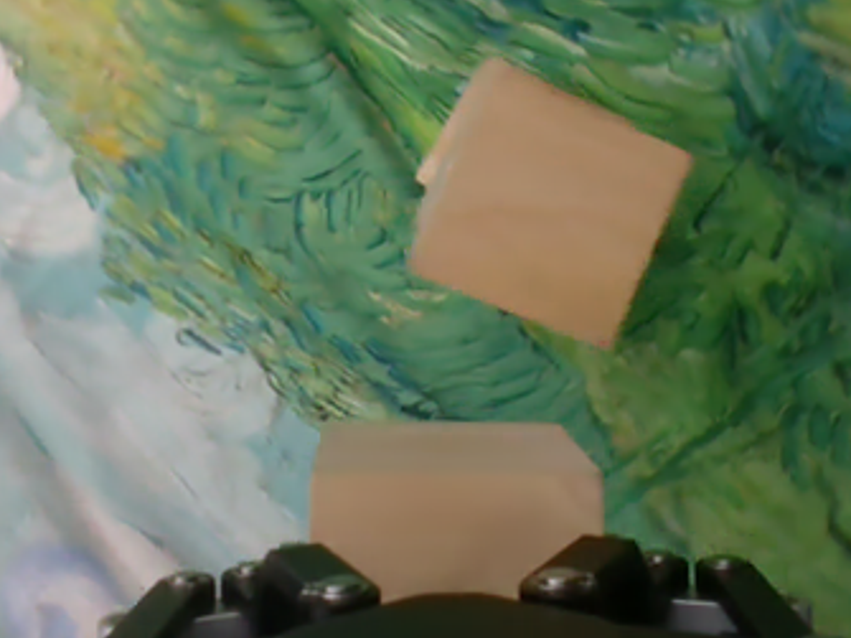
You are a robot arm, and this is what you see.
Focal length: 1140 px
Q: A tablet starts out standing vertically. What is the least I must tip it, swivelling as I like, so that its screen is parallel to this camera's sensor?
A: 79°
